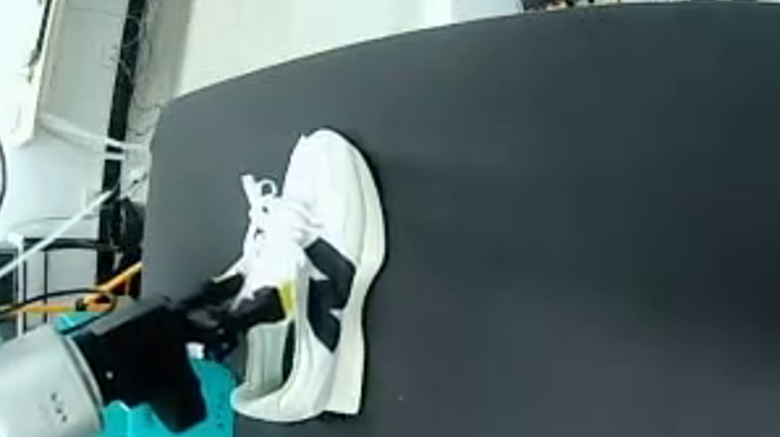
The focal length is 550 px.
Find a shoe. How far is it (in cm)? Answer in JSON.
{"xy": [312, 249], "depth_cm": 50.3}
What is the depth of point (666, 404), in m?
0.310
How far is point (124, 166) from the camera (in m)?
3.306
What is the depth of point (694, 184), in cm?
29.1
